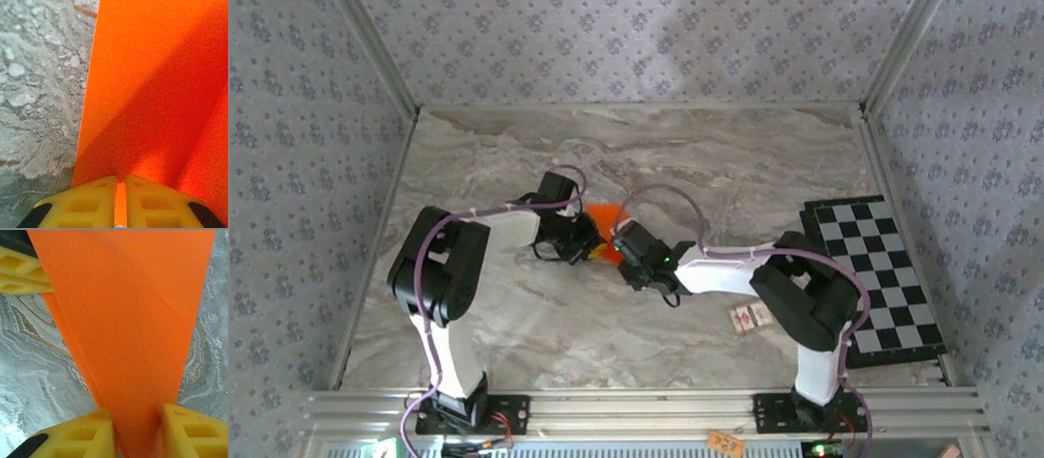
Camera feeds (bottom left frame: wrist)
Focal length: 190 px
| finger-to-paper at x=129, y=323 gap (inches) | 2 |
